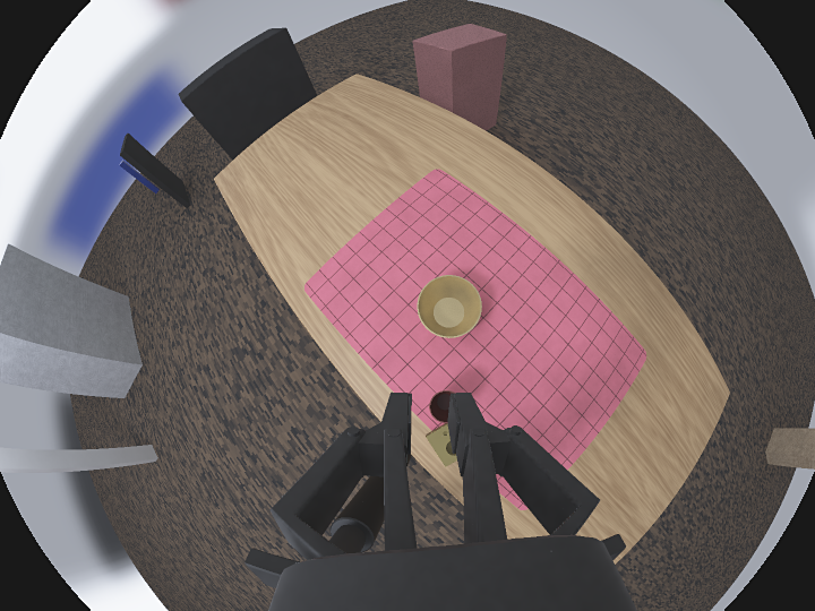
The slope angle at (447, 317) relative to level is 0°.
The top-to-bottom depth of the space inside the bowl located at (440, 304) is 1.9 inches.
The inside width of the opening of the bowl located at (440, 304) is 4.0 inches.
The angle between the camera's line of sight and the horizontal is 74°.
